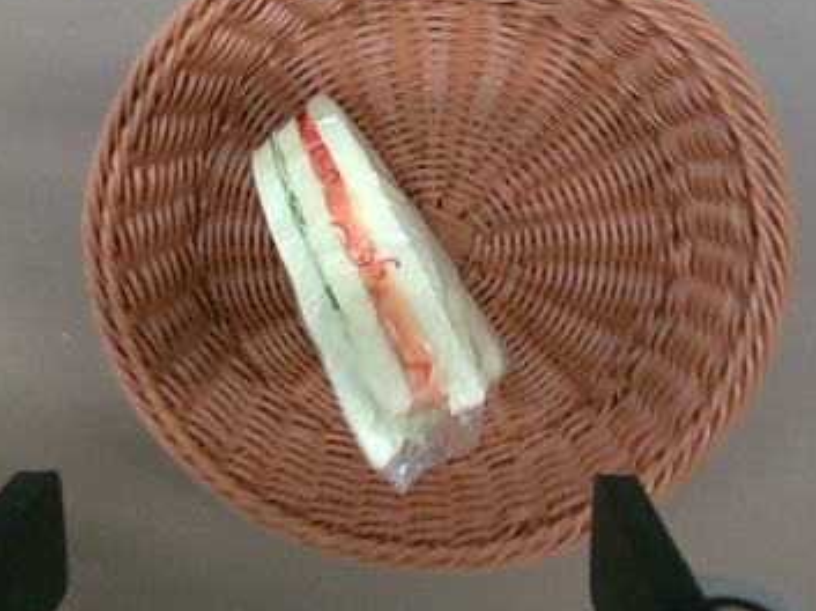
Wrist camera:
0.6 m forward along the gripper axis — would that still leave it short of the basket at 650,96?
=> no
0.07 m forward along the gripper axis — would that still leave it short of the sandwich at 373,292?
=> yes
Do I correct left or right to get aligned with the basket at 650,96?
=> right
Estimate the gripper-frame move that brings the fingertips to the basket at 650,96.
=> right 0.121 m / up 0.059 m / forward 0.235 m
